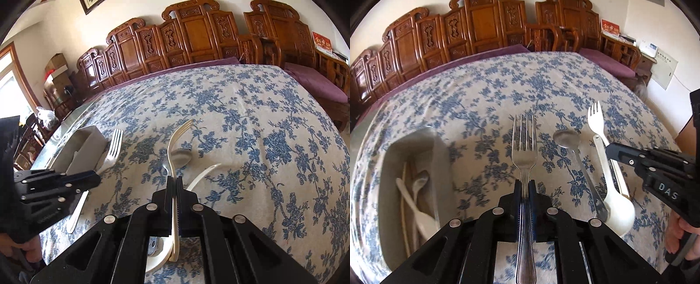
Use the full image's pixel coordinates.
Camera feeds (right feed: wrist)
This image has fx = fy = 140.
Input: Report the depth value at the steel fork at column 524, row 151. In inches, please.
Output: It's 5.7 in away.
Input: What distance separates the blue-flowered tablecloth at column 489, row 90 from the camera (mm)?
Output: Approximately 322 mm.
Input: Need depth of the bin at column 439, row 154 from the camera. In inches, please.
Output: Roughly 6.3 in.
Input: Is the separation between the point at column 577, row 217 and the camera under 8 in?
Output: Yes
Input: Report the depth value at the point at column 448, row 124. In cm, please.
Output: Maybe 25.2 cm.
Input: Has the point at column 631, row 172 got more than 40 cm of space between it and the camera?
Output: No
